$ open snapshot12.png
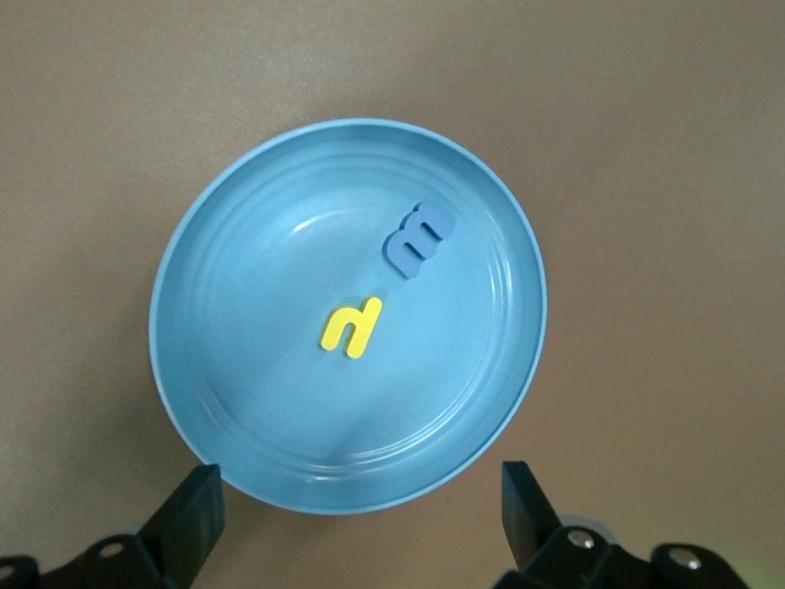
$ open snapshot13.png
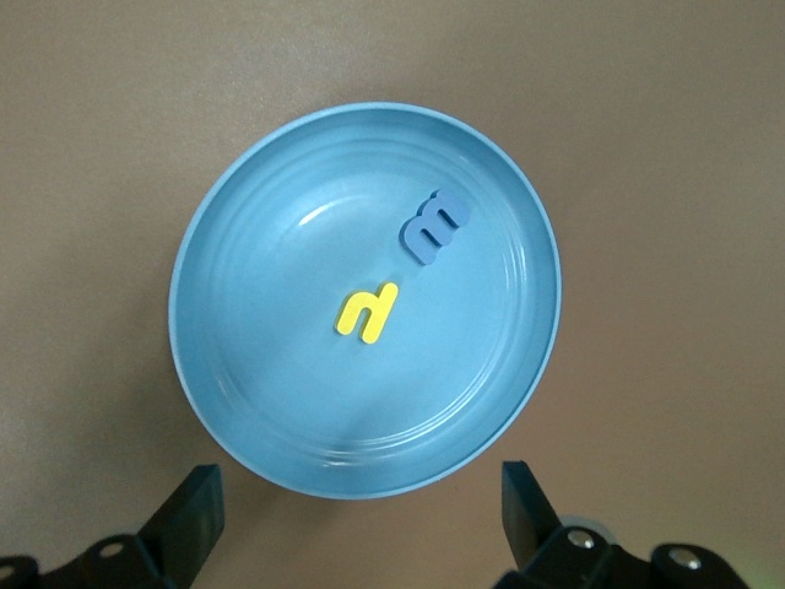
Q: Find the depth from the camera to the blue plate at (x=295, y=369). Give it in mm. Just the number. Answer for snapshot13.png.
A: 243
